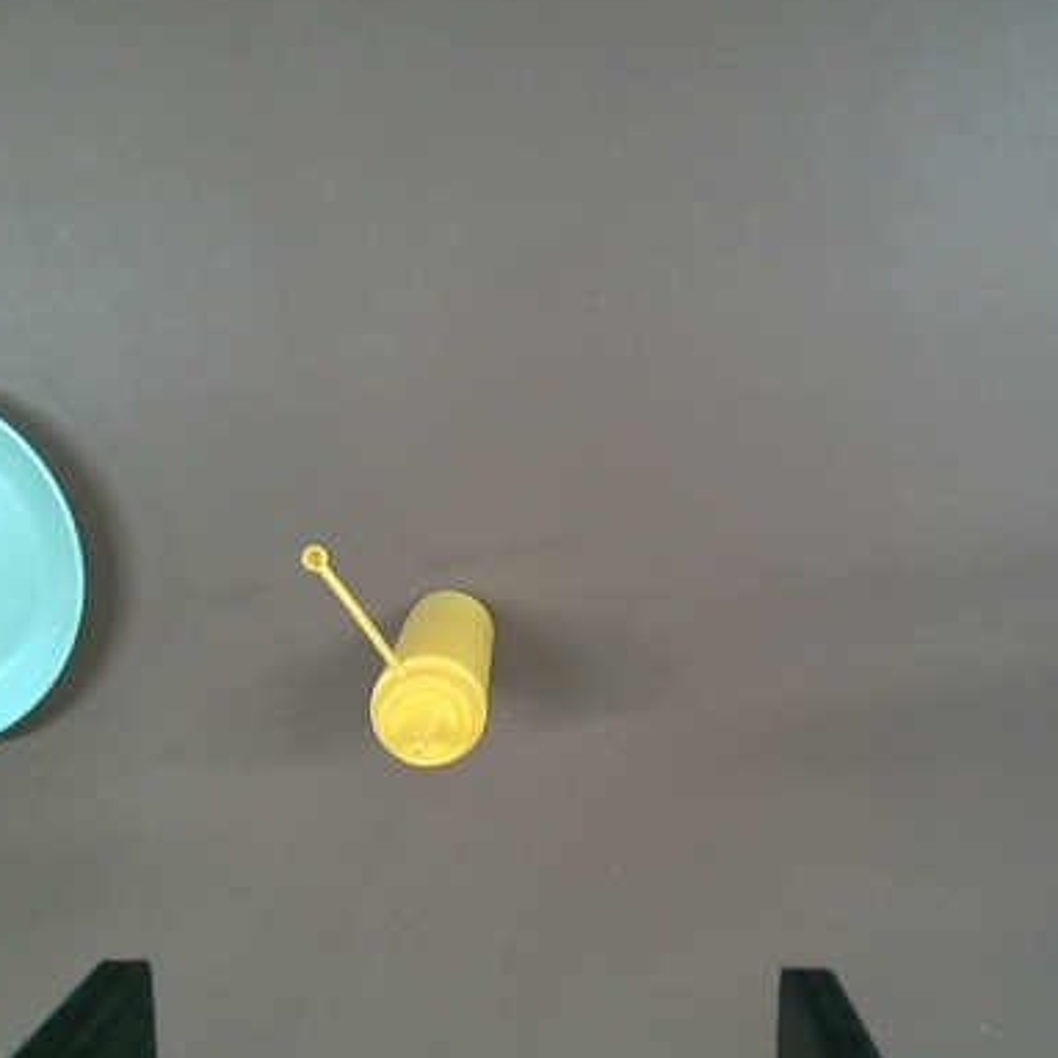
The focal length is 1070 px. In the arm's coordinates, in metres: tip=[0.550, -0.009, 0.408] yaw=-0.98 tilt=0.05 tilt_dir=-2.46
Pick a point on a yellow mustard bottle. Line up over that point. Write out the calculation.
Yellow mustard bottle: at (435, 678)
Going straight down, the gripper lands at: (513, 586)
Offset right in the picture: about -0.029 m
Offset up in the picture: about -0.015 m
Picture right, in the arm's axes = (cos(yaw), sin(yaw)) = (cos(-0.98), sin(-0.98)) = (0.557, -0.830)
Picture up, in the arm's axes = (-sin(yaw), cos(yaw)) = (0.830, 0.557)
Move = offset right * picture right + offset up * picture up = -0.029 * (0.557, -0.830) + (-0.015) * (0.830, 0.557) = (-0.029, 0.016) m
Target = tip + move = (0.550, -0.009) + (-0.029, 0.016) = (0.521, 0.007) m
Length of the move = sqrt((-0.029)^2 + 0.016^2) = 0.033 m
Lined up before the move (within 0.02 m)? 0.033 >= 0.02, so no
